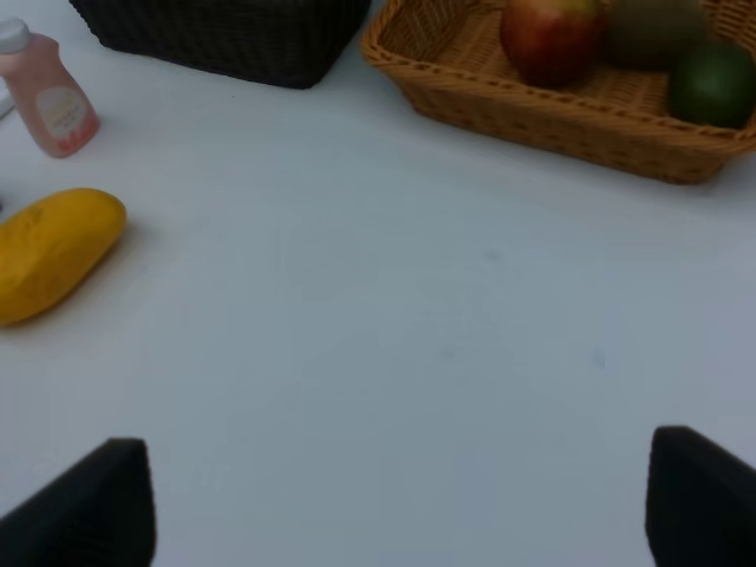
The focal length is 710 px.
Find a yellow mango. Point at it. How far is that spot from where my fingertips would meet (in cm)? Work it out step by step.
Where the fingertips would meet: pixel (404, 471), depth ≈ 12.0 cm
Yellow mango: pixel (53, 252), depth ≈ 45.0 cm
Ahead = object depth - fingertip depth = 45.0 - 12.0 = 33.0 cm
Right of the fingertips ≈ -20.7 cm
Down from the fingertips ≈ -5.3 cm
Straight-line distance = √(ahead² + right² + down²) = √(33.0² + (-20.7)² + (-5.3)²) = 39.3 cm
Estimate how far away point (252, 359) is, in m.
0.445
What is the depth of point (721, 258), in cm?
46.5
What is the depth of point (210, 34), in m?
0.589
